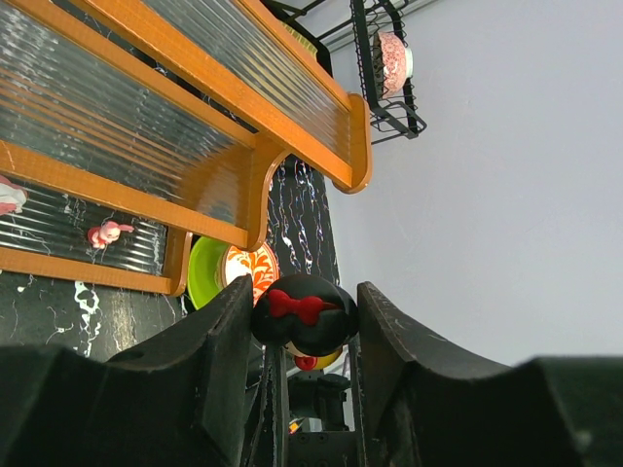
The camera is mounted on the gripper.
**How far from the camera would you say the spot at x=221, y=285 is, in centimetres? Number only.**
52.6

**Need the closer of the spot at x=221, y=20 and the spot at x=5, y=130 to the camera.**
spot at x=221, y=20

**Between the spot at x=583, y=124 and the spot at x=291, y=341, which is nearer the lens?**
spot at x=291, y=341

